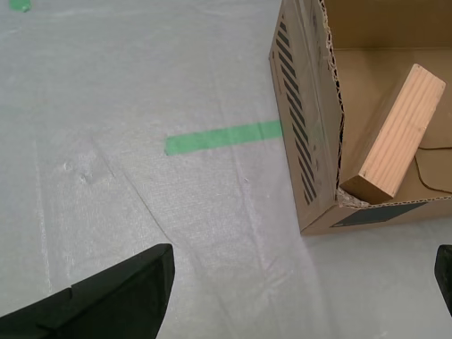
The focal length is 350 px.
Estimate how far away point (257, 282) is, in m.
0.30
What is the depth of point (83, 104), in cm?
32.7
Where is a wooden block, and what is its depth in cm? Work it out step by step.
Pixel: (402, 120)
Opposite edges: (364, 199), (424, 69)
Size in pixels = √((424 − 364)² + (199 − 69)²) = 143 px
True size ≈ 12.8 cm
Distance = focal length × true size ÷ size in pixels = 350 × 12.8 ÷ 143 = 31.3 cm
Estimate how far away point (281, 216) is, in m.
0.32
